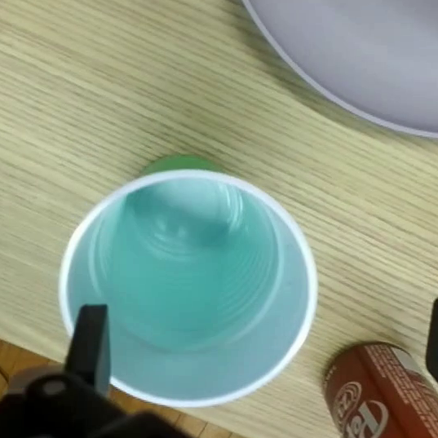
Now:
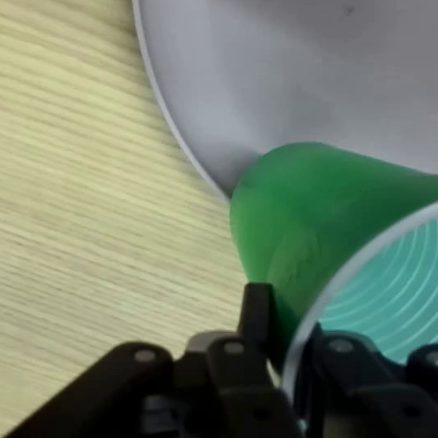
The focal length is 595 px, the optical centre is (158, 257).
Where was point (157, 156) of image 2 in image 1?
[215, 9]
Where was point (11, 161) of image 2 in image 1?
[75, 8]
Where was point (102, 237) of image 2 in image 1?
[156, 91]
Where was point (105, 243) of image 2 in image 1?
[159, 97]
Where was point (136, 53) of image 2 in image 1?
out of view
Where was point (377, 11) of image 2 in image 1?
out of view
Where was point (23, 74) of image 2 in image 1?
out of view
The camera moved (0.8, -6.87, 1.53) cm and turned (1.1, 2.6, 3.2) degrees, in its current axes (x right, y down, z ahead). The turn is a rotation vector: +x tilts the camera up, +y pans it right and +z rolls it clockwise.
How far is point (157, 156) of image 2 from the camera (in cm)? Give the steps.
Match in image 1: (215, 9)
Lens distortion: small
Corrected for the turn = (215, 9) rotated by (-1.1, -2.6, -3.2) degrees = (174, 21)
Parallax in y = 21 - 156 = -135 px
Pixels from centre = 21 - 257 = -236 px
Depth = (focal length * move down - pixels from centre * move ahead) / parallax = (595 * (-6.87) - (-236) * 1.53) / (-135) = (-4087.65 - (-361.08)) / (-135) = -3726.57 / (-135) = 27.6 cm
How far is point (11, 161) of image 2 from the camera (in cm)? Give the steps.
Match in image 1: (75, 8)
Lens distortion: small
Corrected for the turn = (75, 8) rotated by (-1.1, -2.6, -3.2) degrees = (35, 25)
Parallax in y = 25 - 161 = -136 px
Pixels from centre = 25 - 257 = -232 px
Depth = (focal length * move down - pixels from centre * move ahead) / parallax = (595 * (-6.87) - (-232) * 1.53) / (-136) = (-4087.65 - (-354.96)) / (-136) = -3732.69 / (-136) = 27.4 cm
